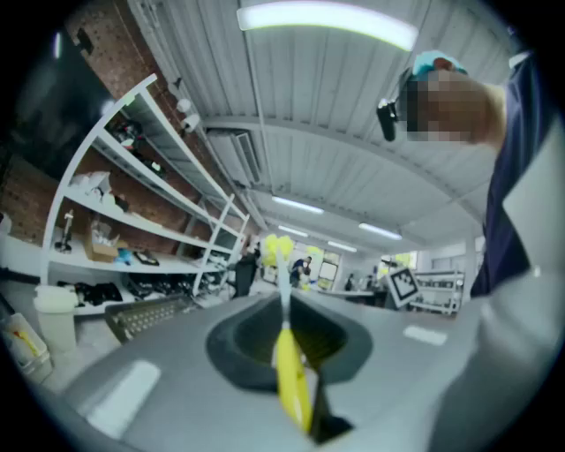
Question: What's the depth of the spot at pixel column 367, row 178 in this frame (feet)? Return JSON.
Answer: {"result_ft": 6.5}

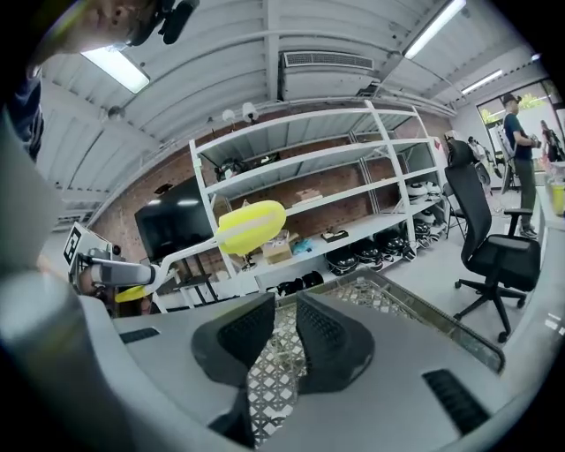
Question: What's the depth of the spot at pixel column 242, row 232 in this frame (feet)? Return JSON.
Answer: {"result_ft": 0.5}

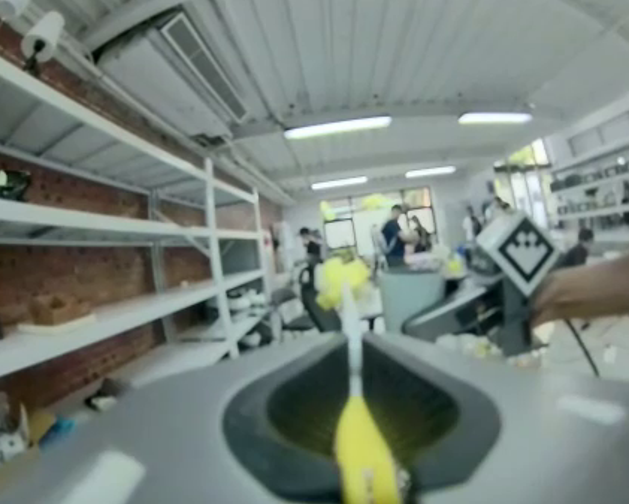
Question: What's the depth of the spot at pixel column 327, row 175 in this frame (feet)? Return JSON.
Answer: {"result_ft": 14.9}

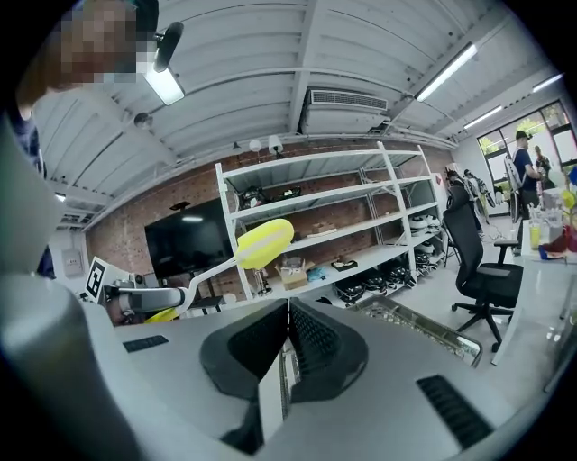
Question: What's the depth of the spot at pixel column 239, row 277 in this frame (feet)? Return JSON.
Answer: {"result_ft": 5.8}

